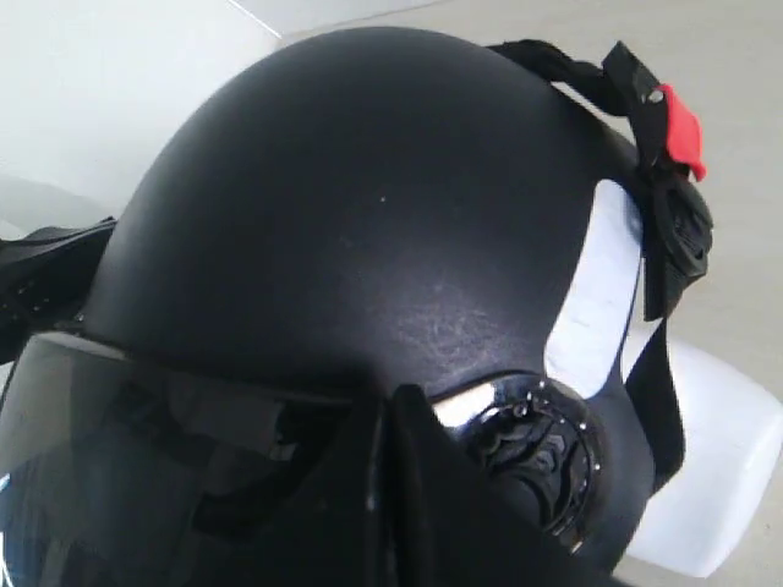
(1) I'm teleoperating. How do I nudge the gripper in its own frame to get to the helmet in inches?
Solution: 0.4 left, 0.4 up and 0.2 forward
